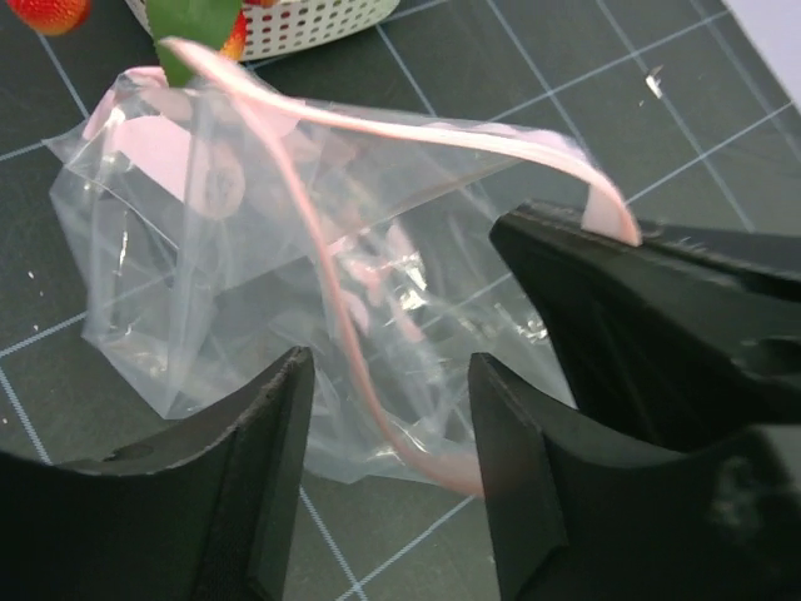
sideways move to the green leaf located at (x=204, y=21) (metres) = 0.085 to the left
the basket located at (x=293, y=25) fingertip range (metres) = 0.256
forward distance from the gripper tips along the gripper's axis to the green leaf located at (x=204, y=21) (metres) = 0.159
